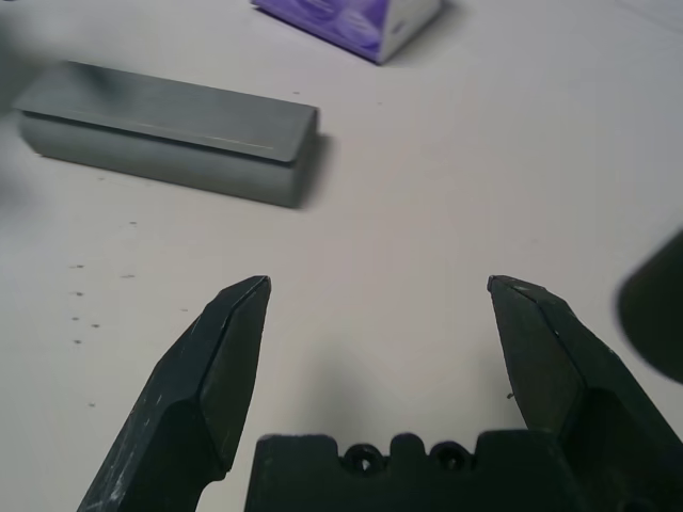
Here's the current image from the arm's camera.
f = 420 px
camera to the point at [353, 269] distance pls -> 0.216 m
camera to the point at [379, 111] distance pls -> 0.281 m
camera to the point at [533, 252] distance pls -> 0.230 m
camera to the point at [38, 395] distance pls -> 0.173 m
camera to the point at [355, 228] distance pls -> 0.230 m
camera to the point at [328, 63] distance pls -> 0.305 m
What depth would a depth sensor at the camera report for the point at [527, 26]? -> 0.350 m
